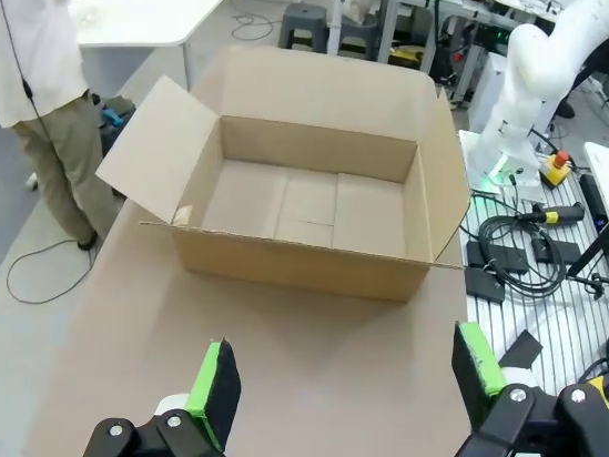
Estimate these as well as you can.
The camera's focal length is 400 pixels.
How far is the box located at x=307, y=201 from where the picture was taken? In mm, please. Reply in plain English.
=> In this image, the depth of the box located at x=307, y=201 is roughly 698 millimetres.
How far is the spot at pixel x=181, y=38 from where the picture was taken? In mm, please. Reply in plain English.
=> In this image, the depth of the spot at pixel x=181, y=38 is roughly 1077 millimetres.
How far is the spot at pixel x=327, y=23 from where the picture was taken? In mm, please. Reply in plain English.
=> In this image, the depth of the spot at pixel x=327, y=23 is roughly 2457 millimetres.
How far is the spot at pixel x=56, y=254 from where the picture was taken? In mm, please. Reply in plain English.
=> In this image, the depth of the spot at pixel x=56, y=254 is roughly 1571 millimetres.
